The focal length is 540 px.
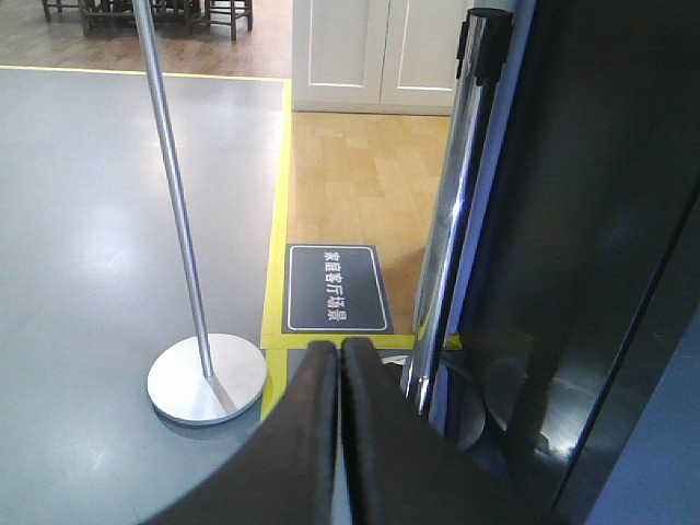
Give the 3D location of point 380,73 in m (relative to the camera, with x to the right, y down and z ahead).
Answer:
(0.239, -0.896, 2.951)

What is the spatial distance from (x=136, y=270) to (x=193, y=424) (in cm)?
67.1

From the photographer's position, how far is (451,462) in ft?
0.234

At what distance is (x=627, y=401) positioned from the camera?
0.719 meters

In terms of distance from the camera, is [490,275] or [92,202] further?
[92,202]

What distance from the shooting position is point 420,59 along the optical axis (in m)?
2.929

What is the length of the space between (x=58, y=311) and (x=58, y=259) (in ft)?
0.877

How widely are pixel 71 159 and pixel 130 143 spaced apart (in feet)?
0.879

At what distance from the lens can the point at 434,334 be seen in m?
1.099

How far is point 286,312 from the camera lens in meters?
1.541

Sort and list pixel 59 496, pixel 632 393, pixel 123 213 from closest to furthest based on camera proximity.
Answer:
pixel 632 393
pixel 59 496
pixel 123 213

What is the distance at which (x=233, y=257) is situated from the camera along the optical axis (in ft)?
5.810

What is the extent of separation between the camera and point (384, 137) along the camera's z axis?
108.19 inches

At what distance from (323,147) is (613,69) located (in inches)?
75.33

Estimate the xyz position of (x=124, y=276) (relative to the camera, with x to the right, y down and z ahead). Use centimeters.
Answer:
(-64.5, 11.4, 166.2)

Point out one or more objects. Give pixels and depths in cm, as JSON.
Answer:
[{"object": "floor sign", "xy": [336, 289], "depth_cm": 164.4}]

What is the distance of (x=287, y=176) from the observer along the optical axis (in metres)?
2.290

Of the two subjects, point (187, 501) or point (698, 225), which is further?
point (698, 225)
